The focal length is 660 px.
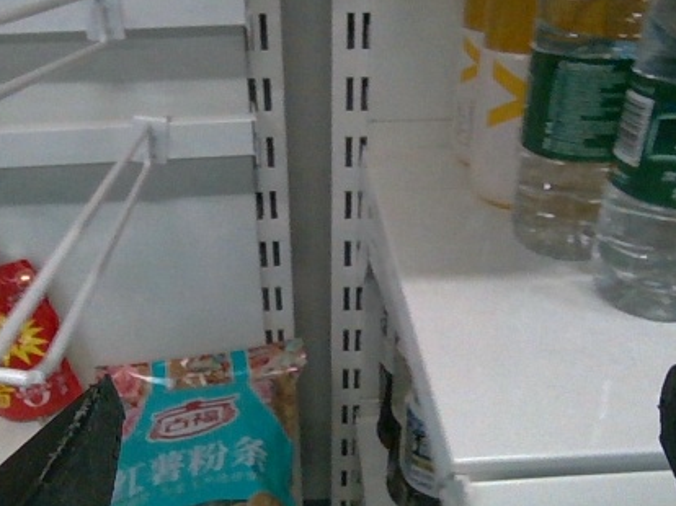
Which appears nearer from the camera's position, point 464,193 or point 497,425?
point 497,425

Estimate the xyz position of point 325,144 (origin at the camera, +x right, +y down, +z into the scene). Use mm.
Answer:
(-10, -92, 561)

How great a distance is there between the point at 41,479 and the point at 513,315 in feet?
0.938

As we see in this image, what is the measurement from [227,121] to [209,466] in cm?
26.1

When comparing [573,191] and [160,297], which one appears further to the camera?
[160,297]

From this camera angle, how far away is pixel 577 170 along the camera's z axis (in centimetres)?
35.0

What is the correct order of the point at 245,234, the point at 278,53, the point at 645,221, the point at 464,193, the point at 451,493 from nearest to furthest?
the point at 451,493 → the point at 645,221 → the point at 464,193 → the point at 278,53 → the point at 245,234

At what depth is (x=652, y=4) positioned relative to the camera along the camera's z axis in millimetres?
282

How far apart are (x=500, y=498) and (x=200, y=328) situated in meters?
0.423

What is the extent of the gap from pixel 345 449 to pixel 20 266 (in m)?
0.385

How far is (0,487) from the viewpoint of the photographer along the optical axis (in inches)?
2.92

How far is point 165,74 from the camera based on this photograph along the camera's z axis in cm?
49.5

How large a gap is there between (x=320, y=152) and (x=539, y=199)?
0.778ft

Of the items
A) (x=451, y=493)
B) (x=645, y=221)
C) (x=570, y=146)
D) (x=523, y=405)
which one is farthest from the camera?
(x=570, y=146)

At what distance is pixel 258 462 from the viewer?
0.491 meters

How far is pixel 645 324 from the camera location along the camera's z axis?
325 millimetres

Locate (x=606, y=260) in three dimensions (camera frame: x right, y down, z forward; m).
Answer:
(0.136, 0.004, 0.331)

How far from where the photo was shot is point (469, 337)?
0.317m

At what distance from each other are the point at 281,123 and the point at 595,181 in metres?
0.273

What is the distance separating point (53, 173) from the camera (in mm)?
517

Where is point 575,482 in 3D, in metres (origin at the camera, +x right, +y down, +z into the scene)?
(0.089, 0.087, 0.244)

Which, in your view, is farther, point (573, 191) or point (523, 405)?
point (573, 191)

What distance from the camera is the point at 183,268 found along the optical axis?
1.915ft
